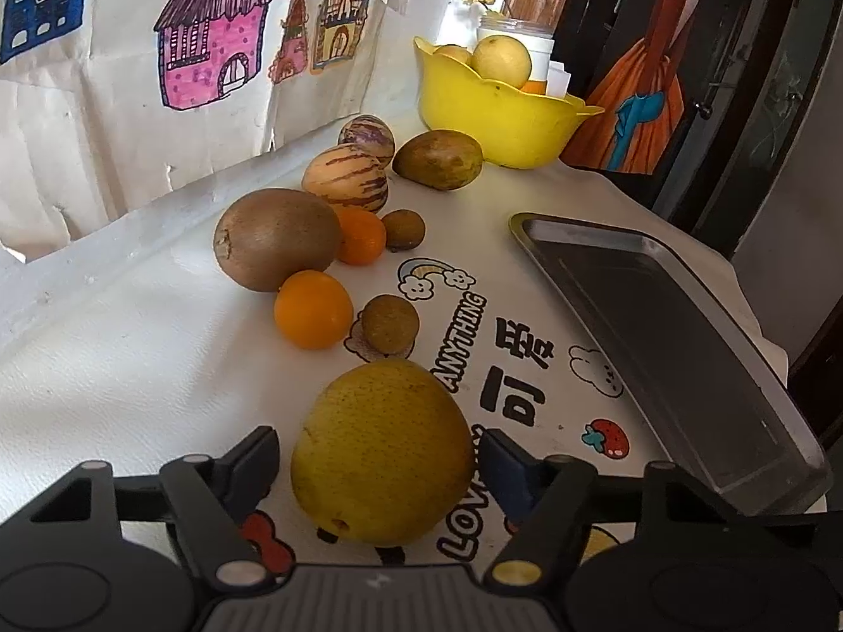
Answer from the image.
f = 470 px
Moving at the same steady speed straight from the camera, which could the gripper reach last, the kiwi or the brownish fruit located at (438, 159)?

the brownish fruit

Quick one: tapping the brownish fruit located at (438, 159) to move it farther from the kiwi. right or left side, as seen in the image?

left

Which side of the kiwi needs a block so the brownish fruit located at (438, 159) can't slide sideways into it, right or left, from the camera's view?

right

